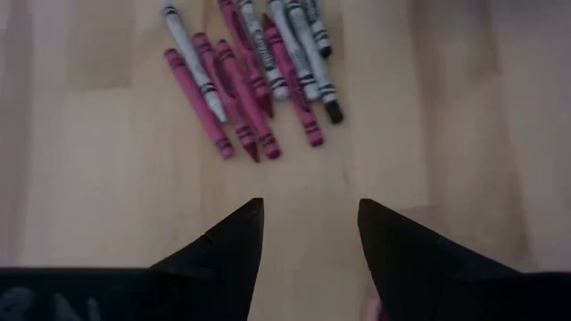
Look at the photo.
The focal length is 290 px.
- Turn the picture upside down. Is the pink crayon located at <175, 59> now to the right or left of the silvery-grey crayon located at <296, 53>?
= right
- From the camera's view, does putting your hand on the left side of the pink crayon located at <175, 59> and pushing move the pink crayon located at <175, 59> toward the silvery-grey crayon located at <296, 53>?
= yes
- Would a leftward sideways sweep of the gripper, in the camera's view, be the direction that could clip the pinkish-red crayon located at <227, 57>?
= yes
